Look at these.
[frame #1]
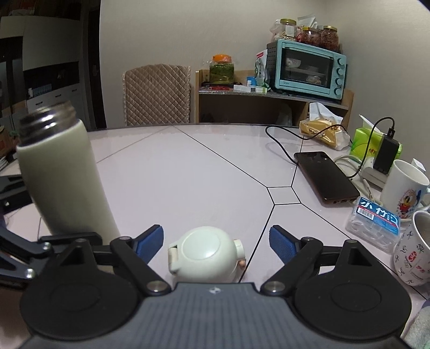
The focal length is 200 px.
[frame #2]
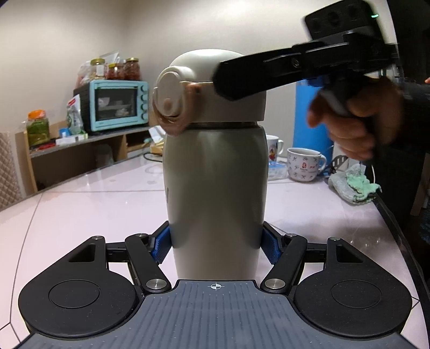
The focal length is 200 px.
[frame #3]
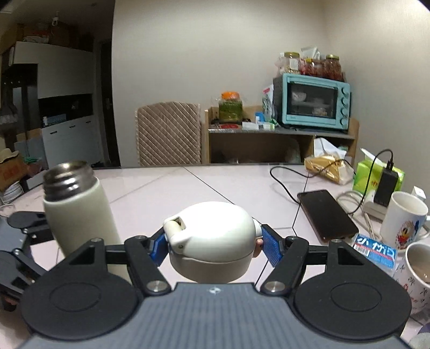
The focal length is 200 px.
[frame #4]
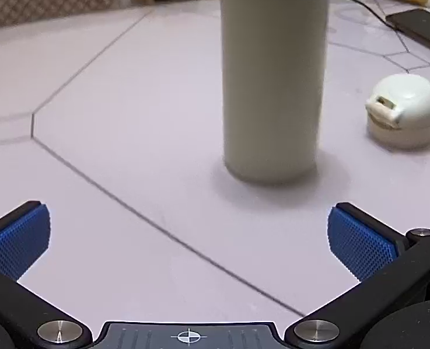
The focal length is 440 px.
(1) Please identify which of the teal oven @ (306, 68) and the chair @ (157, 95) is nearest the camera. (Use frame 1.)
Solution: the teal oven
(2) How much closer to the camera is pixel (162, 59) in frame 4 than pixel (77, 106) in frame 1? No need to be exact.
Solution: 1816 millimeters
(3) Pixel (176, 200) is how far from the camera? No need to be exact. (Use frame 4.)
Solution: about 286 millimeters
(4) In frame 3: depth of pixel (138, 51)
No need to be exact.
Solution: about 1136 millimeters
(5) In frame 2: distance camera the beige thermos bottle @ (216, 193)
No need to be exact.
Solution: about 93 millimeters
